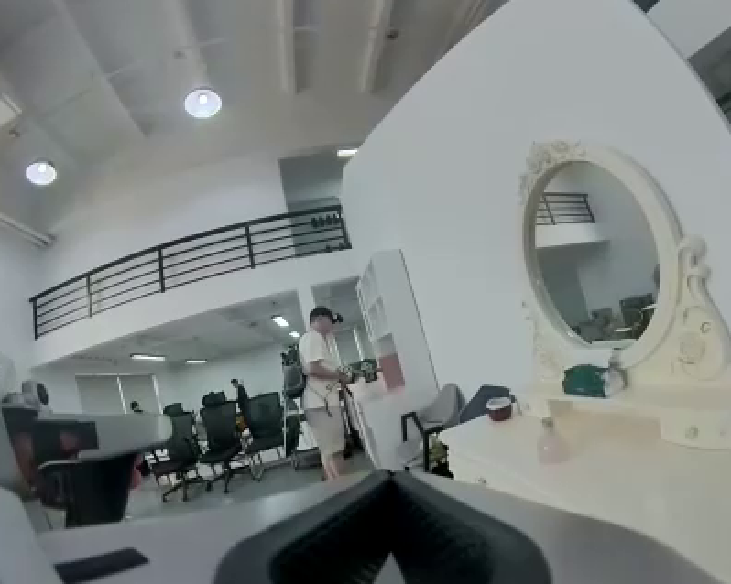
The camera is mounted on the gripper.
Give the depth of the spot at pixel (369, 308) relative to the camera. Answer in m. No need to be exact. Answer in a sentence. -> Its depth is about 2.7 metres.
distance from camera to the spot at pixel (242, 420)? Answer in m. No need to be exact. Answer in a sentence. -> It's 3.2 metres away.
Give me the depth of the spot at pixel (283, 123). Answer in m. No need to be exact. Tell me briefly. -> 4.9 metres or so.
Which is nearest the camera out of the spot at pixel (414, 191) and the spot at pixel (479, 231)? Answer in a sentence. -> The spot at pixel (479, 231) sits closer.
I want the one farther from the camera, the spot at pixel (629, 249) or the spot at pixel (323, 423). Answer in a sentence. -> I think the spot at pixel (323, 423).
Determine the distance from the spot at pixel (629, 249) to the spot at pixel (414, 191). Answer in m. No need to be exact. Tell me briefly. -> About 1.3 metres, straight-line.
